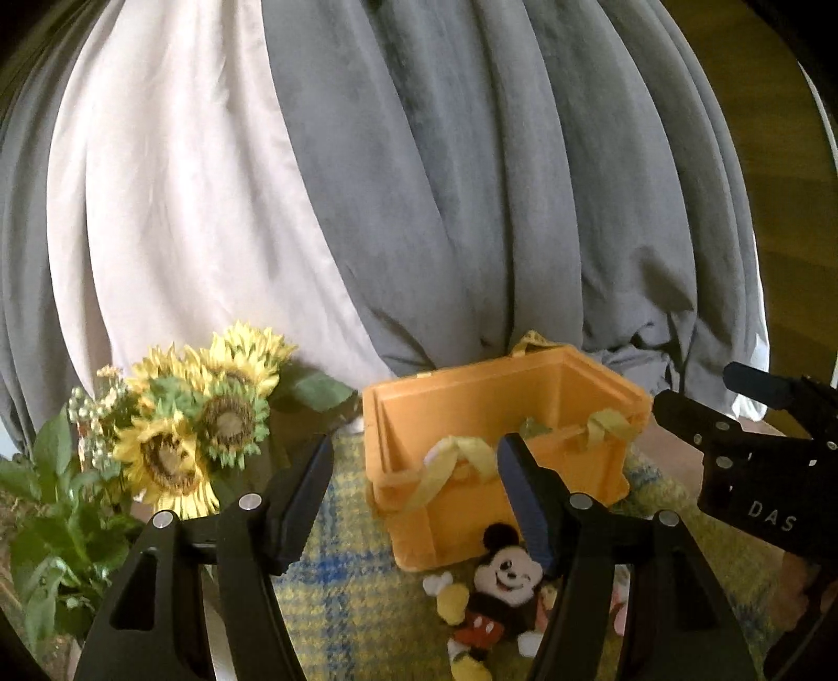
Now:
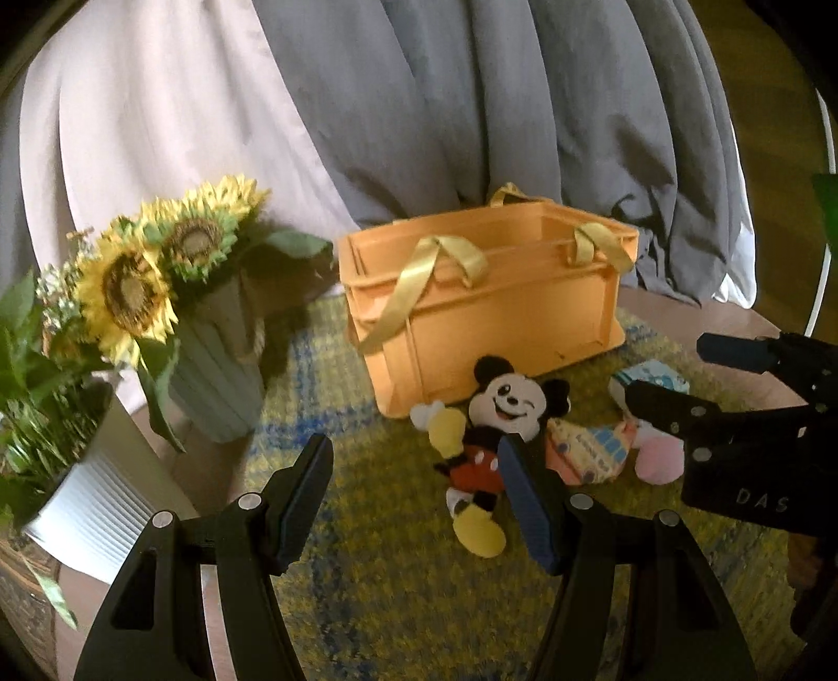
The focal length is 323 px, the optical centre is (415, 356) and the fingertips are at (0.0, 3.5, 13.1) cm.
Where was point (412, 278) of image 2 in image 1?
[432, 483]
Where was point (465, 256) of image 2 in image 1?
[481, 460]
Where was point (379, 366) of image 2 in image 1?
[398, 529]
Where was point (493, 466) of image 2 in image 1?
[488, 628]
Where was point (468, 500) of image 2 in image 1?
[465, 651]
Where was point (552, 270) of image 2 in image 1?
[564, 455]
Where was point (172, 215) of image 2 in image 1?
[202, 386]
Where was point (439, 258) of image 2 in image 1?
[457, 466]
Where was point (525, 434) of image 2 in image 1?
[519, 599]
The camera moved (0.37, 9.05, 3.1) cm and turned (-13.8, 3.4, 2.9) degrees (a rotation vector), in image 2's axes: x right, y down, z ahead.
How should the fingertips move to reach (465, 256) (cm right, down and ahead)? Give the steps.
Match in image 1: (481, 460)
Lens distortion: too large to triangulate
Depth by eye ≈ 21.8 cm
Right of the camera ≈ 3.5 cm
Down from the camera ≈ -7.0 cm
From the fingertips = (right, down, depth) - fingertips = (3.5, -7.0, 21.8) - (0.0, 3.5, 13.1) = (3.5, -10.5, 8.7) cm
Between the fingers? no
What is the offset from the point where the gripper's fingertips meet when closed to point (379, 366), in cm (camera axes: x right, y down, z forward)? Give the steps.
Match in image 1: (398, 529)
Lens distortion: too large to triangulate
Depth by eye ≈ 28.7 cm
Right of the camera = (x - centre x) * depth / focal length = (379 - 415) * 28.7 / 323 = -3.2 cm
Down from the camera = (y - centre y) * depth / focal length = (366 - 356) * 28.7 / 323 = 0.9 cm
From the fingertips = (right, down, depth) - fingertips = (-3.2, 0.9, 28.7) - (0.0, 3.5, 13.1) = (-3.2, -2.6, 15.6) cm
Between the fingers? no
